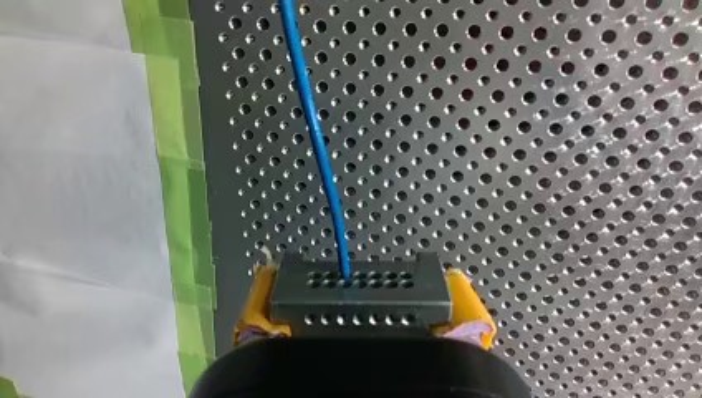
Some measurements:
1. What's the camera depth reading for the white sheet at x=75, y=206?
46.4 cm, roughly.
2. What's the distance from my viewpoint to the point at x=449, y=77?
Maybe 33.6 cm.
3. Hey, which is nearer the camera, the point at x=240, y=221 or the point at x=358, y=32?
The point at x=358, y=32 sits closer.
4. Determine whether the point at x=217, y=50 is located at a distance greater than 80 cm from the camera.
No
